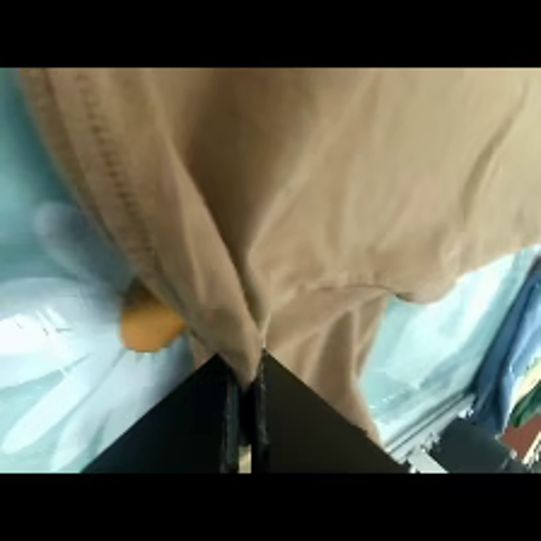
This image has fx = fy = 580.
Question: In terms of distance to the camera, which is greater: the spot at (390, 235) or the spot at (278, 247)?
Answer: Of the spot at (390, 235) and the spot at (278, 247), the one with the larger depth is the spot at (390, 235).

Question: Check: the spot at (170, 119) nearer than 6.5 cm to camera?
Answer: Nope

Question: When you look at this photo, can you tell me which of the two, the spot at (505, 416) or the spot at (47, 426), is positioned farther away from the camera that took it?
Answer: Looking at the spot at (505, 416) and the spot at (47, 426), the one further back is the spot at (505, 416).

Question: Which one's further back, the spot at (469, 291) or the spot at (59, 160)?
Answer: Between the spot at (469, 291) and the spot at (59, 160), the more distant from the lens is the spot at (469, 291).

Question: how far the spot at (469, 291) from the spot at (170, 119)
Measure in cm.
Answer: The estimated distance from the spot at (170, 119) to the spot at (469, 291) is 42.4 cm.

